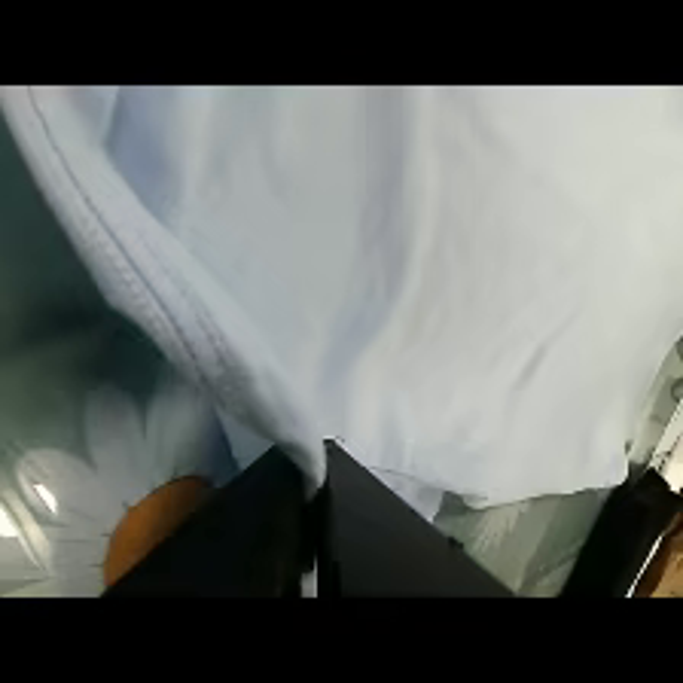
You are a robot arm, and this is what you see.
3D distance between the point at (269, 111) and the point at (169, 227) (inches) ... 1.5
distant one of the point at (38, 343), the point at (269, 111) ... point at (269, 111)
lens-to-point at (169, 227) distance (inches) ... 6.5
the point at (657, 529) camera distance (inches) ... 30.9
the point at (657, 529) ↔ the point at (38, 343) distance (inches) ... 31.0
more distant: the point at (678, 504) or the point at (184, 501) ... point at (678, 504)
